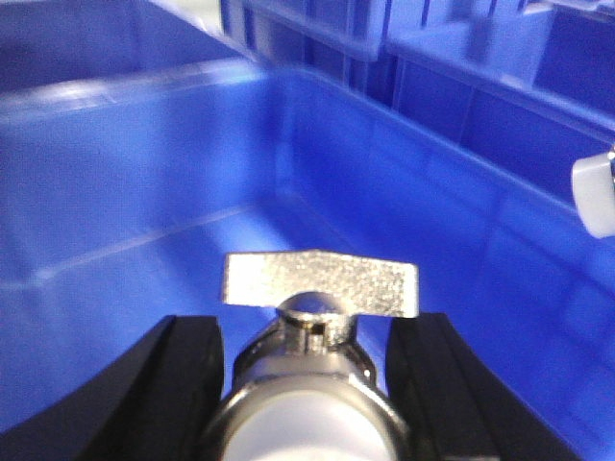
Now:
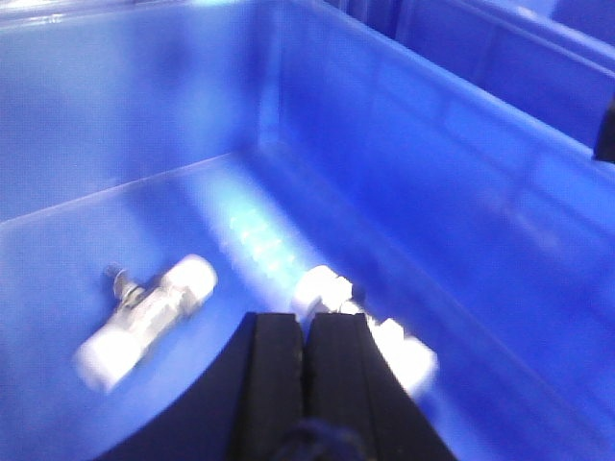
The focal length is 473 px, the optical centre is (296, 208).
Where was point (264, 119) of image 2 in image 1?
[279, 174]
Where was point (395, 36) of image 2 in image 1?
[392, 100]
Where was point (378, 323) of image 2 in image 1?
hidden
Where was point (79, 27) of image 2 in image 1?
[125, 103]
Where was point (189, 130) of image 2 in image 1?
[214, 184]
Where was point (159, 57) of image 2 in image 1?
[189, 124]
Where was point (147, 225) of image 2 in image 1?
[176, 267]
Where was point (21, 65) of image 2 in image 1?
[78, 135]
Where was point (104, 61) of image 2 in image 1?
[144, 130]
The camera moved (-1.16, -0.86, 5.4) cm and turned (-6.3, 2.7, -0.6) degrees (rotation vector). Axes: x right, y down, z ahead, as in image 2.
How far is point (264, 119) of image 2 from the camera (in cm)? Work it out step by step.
In image 1: (279, 174)
Lens distortion: small
Without the rotation = (279, 174) rotated by (6.3, -2.7, 0.6) degrees = (257, 121)
Parallax in x = 257 - 264 = -7 px, too small to triangulate
Depth ~ 47.9 cm
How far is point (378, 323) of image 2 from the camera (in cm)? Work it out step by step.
In image 1: hidden, so can't triangulate
Depth ~ 34.2 cm
